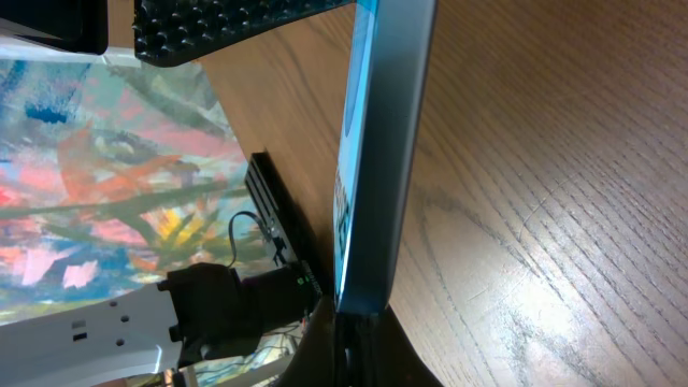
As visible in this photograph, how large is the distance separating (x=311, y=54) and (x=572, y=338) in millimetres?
334

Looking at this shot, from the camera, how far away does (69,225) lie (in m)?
0.91

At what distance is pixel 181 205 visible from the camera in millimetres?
1059

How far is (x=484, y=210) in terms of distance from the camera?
0.23m

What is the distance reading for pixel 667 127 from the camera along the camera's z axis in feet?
0.50

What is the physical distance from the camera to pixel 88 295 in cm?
115.6

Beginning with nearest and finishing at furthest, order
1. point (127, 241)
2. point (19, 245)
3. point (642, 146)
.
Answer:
point (642, 146) < point (19, 245) < point (127, 241)

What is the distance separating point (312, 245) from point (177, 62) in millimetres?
323

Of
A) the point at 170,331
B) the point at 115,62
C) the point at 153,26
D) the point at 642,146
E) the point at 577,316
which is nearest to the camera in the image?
the point at 153,26

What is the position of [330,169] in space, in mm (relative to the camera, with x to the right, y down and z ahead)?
(-11, -24, 370)

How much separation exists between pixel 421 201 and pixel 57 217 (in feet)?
3.25

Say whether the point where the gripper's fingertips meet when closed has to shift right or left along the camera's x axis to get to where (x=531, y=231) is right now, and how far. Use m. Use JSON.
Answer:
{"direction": "right", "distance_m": 0.114}

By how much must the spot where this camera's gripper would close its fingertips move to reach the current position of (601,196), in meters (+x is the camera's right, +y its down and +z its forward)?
(0.132, -0.033, 0.080)

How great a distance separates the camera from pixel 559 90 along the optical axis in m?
0.18

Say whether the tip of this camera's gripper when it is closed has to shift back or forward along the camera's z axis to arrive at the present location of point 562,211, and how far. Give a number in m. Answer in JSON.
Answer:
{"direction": "forward", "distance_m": 0.096}

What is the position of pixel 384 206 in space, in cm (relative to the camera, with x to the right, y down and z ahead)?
(0.8, 0.3, 6.6)

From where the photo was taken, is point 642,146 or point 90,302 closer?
point 642,146

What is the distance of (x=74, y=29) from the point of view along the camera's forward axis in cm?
9.4

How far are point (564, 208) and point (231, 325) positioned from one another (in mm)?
288

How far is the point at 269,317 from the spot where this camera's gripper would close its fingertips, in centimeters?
28.6

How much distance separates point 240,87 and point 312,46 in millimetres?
215

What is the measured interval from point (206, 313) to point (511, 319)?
253 millimetres

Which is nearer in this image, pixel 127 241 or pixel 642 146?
pixel 642 146

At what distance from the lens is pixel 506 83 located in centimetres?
20.7

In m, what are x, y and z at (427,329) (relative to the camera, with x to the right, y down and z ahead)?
(0.072, 0.114, 0.288)

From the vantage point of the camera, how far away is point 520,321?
0.22 m

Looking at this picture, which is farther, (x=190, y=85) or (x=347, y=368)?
(x=190, y=85)
